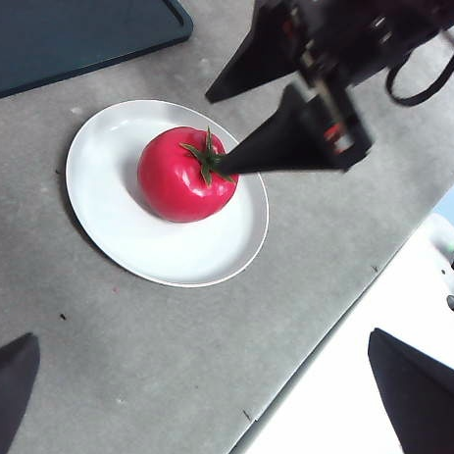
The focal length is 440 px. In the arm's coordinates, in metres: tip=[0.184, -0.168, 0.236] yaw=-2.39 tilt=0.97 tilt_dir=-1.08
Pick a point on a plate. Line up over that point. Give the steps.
Plate: at (121, 236)
Spot straight below the gripper: (93, 445)
Offset right in the picture ≈ 0.000 m
Offset up in the picture ≈ 0.154 m
Picture right, in the arm's axes = (cos(yaw), sin(yaw)) = (cos(-2.39), sin(-2.39)) = (-0.731, -0.683)
Picture up, in the arm's axes = (-sin(yaw), cos(yaw)) = (0.683, -0.731)
Move = offset right * picture right + offset up * picture up = 0.000 * (-0.731, -0.683) + 0.154 * (0.683, -0.731) = (0.105, -0.113) m
New position = tip + move = (0.184, -0.168) + (0.105, -0.113) = (0.289, -0.281) m
Distance to move = sqrt(0.105^2 + (-0.113)^2) = 0.154 m
Lined up already (within 0.02 m)? 0.154 >= 0.02, so no
